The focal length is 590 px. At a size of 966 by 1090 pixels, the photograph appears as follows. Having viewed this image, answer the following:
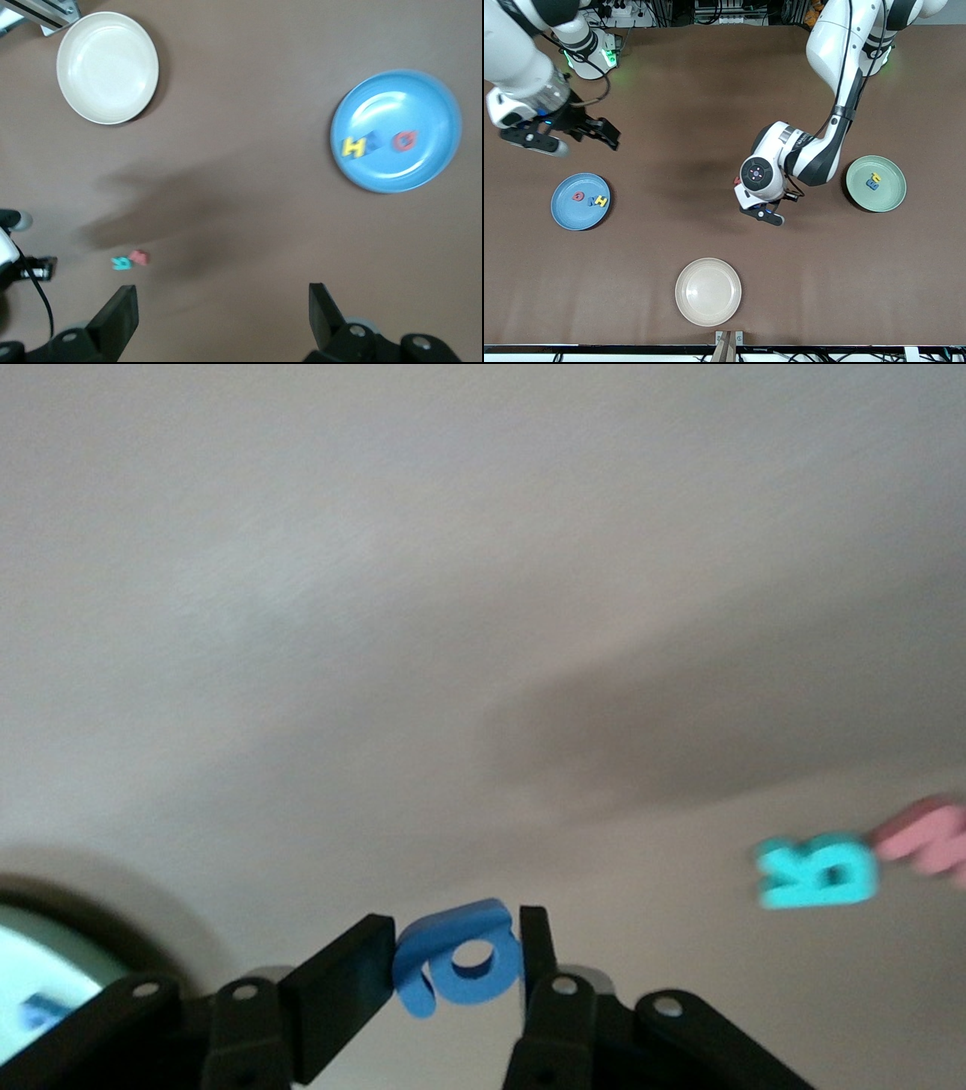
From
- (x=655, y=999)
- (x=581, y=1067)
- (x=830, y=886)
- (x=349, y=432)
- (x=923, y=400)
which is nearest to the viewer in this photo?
(x=581, y=1067)

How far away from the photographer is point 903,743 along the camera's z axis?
18.9 cm

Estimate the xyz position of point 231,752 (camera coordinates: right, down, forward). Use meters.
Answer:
(-0.107, 0.008, 0.243)

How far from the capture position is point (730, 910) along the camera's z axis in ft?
0.750

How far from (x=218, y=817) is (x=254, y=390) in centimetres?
17.2

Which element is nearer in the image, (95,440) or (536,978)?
(536,978)

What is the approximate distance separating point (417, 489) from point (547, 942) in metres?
0.141

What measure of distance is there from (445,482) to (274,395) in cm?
6.1

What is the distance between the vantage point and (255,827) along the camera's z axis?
0.846 feet

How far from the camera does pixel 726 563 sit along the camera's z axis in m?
0.178

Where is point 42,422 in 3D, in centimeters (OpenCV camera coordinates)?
(-15.4, -10.7, 20.1)

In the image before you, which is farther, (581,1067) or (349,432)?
(349,432)

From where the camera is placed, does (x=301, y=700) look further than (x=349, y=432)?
Yes

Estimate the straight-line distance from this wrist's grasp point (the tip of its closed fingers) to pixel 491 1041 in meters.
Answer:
0.149

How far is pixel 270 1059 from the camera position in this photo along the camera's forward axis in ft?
0.285

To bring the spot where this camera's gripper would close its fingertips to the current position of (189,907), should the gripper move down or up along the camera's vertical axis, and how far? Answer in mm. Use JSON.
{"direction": "down", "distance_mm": 24}

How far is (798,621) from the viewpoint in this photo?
181 mm

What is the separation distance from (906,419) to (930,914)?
0.168 metres

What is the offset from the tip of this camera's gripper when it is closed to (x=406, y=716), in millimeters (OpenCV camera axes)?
(-20, -69, 56)

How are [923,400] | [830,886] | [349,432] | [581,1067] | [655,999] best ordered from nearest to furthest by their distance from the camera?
[581,1067], [655,999], [923,400], [349,432], [830,886]

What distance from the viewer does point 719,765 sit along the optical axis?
0.672 feet

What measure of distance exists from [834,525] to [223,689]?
0.219m

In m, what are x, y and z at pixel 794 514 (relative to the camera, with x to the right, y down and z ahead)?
(0.089, -0.064, 0.169)

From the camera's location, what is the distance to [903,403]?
154 millimetres

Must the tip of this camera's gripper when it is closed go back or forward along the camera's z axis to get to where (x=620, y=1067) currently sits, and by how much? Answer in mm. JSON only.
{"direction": "back", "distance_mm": 59}

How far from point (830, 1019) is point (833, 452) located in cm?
21.7

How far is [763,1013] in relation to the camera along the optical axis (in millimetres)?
246
